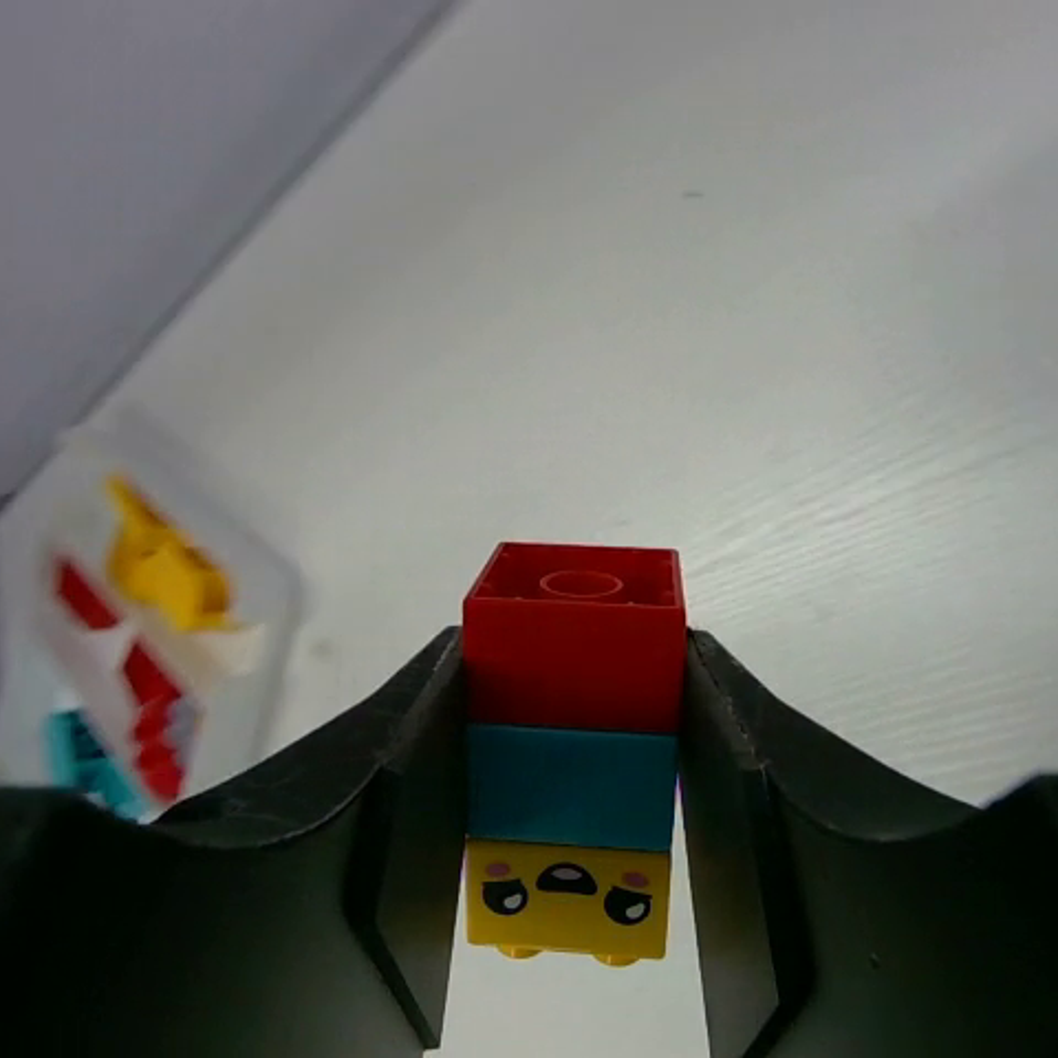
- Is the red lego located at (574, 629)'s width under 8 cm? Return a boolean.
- true
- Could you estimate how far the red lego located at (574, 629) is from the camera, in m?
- approx. 0.126 m
